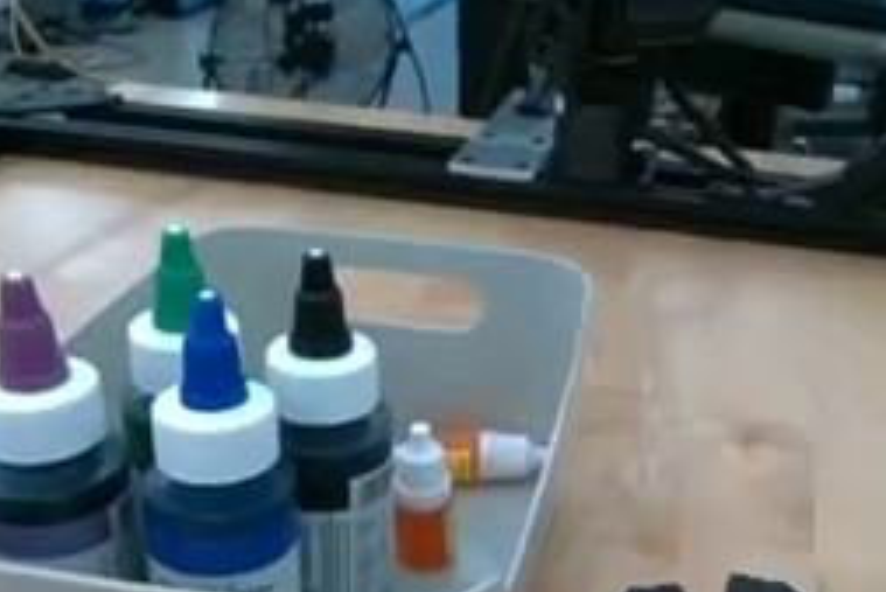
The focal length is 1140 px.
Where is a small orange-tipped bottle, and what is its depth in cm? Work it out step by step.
Location: (421, 464)
Edge pixels: (423, 425), (423, 572)
Apparent size = 572 - 425 = 147 px
Real size ≈ 4.8 cm
Distance from the camera = focal length * real size / apparent size = 1140 * 4.8 / 147 = 37.2 cm
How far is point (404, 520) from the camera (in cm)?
34.6
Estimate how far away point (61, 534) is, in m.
0.259
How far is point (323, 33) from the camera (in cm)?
331.4
